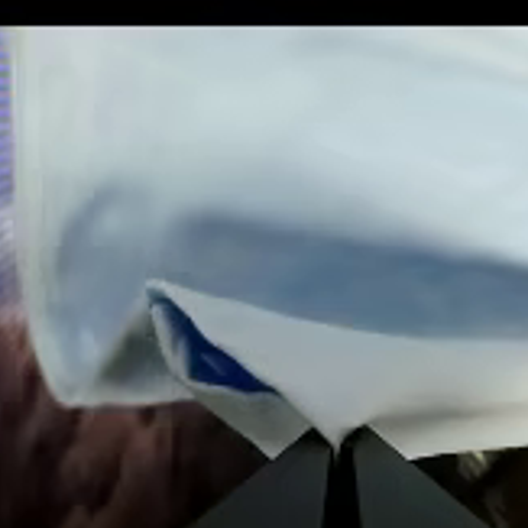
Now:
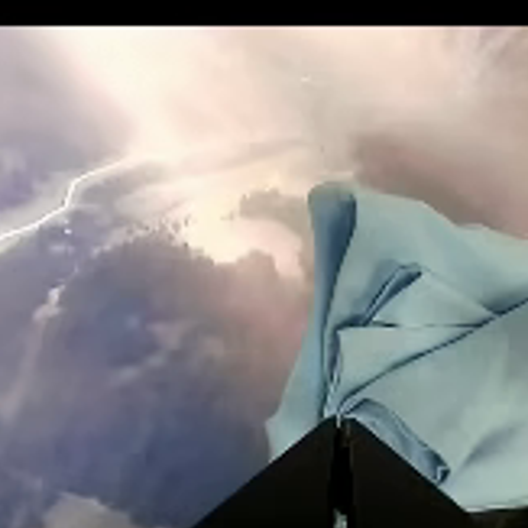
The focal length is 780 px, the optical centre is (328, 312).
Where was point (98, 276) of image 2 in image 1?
out of view
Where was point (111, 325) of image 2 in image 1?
out of view
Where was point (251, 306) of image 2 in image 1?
out of view
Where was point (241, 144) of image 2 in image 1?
out of view
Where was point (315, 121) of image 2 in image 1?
out of view
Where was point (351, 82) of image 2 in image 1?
out of view
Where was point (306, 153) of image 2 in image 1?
out of view
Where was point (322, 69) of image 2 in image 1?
out of view
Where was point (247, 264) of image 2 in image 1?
out of view
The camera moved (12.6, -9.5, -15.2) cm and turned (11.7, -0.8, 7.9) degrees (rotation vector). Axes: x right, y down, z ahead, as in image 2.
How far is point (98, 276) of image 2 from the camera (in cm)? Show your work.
In image 1: out of view, so can't triangulate
Estimated depth ≈ 43.7 cm
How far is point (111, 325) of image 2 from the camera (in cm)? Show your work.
In image 1: out of view, so can't triangulate
Estimated depth ≈ 44.3 cm
